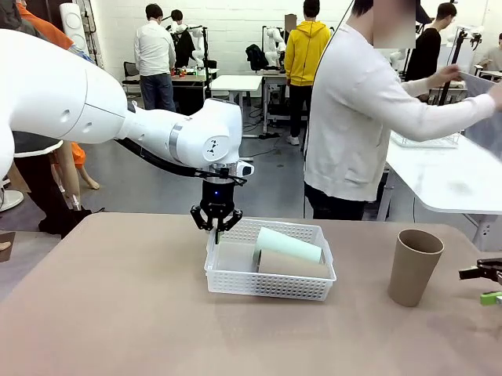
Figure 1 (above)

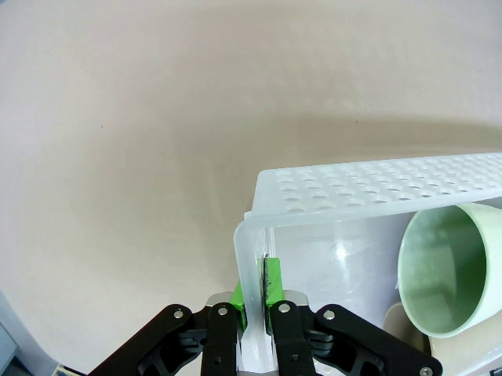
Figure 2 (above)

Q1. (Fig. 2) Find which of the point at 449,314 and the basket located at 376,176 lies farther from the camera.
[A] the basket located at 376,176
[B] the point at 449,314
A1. B

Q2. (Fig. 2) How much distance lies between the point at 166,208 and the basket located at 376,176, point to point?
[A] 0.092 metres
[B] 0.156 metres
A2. B

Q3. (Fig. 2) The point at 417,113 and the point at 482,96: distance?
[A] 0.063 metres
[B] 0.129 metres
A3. A

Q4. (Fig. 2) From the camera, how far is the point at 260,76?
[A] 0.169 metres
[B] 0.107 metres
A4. A

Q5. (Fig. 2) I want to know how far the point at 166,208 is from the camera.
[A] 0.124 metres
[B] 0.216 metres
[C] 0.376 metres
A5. B

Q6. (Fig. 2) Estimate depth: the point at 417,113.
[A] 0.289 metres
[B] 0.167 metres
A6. B

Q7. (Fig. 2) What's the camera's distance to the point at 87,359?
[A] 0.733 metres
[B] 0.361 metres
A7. B

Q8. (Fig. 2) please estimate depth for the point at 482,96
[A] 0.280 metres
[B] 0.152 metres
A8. B

